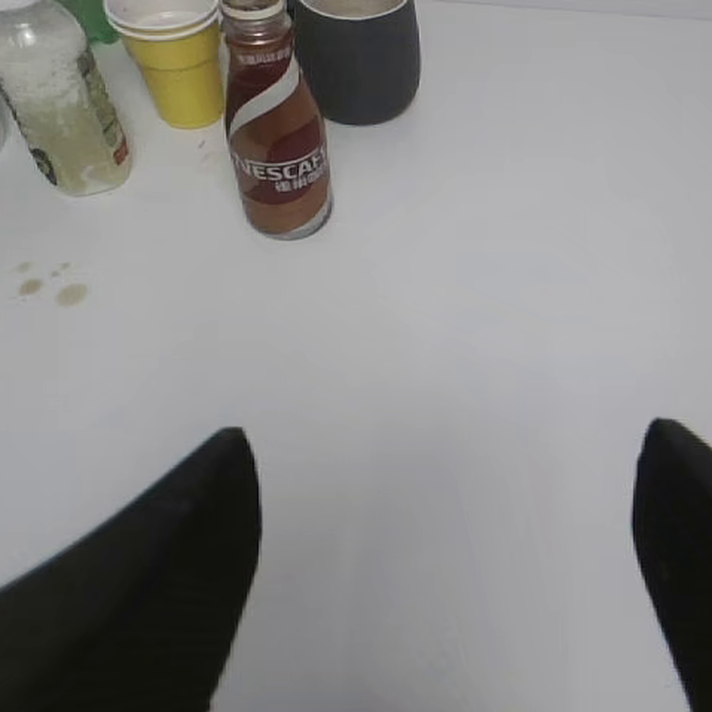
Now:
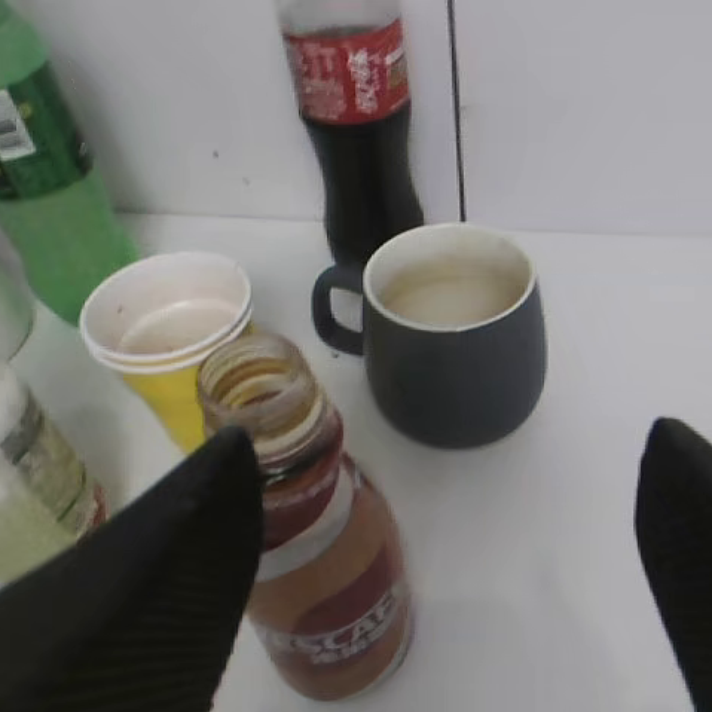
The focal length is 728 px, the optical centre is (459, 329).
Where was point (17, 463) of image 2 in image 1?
[84, 77]
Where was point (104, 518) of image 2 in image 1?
[126, 148]
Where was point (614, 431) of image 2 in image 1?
[465, 119]
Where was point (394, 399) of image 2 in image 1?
[318, 83]
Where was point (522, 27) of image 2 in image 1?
out of view
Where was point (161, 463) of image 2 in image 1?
[155, 130]
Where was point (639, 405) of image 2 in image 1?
[483, 105]
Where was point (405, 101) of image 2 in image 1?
out of view
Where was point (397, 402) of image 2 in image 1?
[320, 85]
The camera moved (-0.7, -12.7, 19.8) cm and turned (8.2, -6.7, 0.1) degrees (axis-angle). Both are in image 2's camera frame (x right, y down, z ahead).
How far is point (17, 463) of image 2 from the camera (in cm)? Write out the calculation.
In image 1: (84, 77)
Lens distortion: small
With the camera's turn undone = (84, 77) rotated by (-8.2, 6.7, -0.1) degrees = (197, 199)
Shift in y = 199 - 463 = -264 px
Pixels from centre = 199 - 329 = -130 px
Depth = (focal length * move down - pixels from centre * move ahead) / shift = (728 * (-12.7) - (-130) * 19.8) / (-264) = (-9245.6 - (-2574)) / (-264) = -6671.6 / (-264) = 25.3 cm
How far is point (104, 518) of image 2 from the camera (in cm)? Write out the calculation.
In image 1: (126, 148)
Lens distortion: small
With the camera's turn undone = (126, 148) rotated by (-8.2, 6.7, -0.1) degrees = (231, 262)
Shift in y = 262 - 518 = -256 px
Pixels from centre = 262 - 329 = -67 px
Depth = (focal length * move down - pixels from centre * move ahead) / shift = (728 * (-12.7) - (-67) * 19.8) / (-256) = (-9245.6 - (-1326.6)) / (-256) = -7919 / (-256) = 30.9 cm
